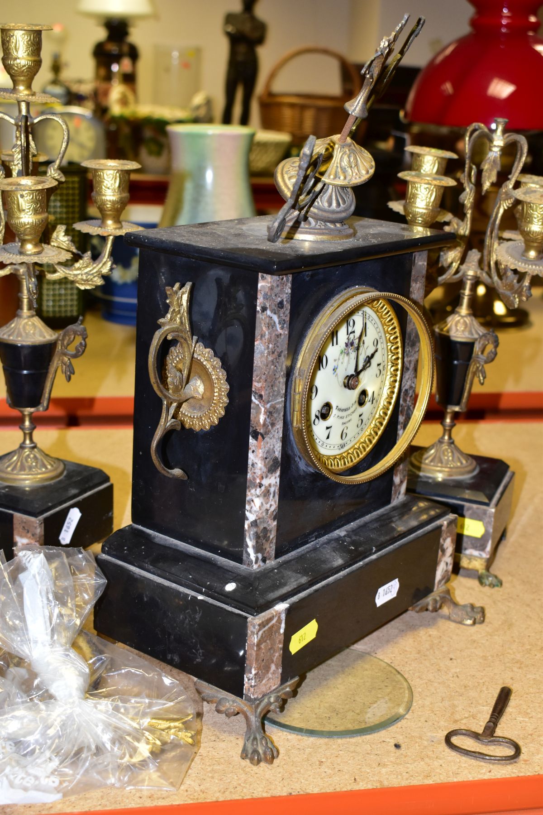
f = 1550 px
Longest visible extent of the brass candle holder seen at (109,195)?
Around 0.052 meters long.
Edge to edge, how wide is the brass claw foot seen at (251,717)?
Just about 0.059 meters.
length the enamel clock dial seen at (350,383) please
Best guess, 0.125 meters.
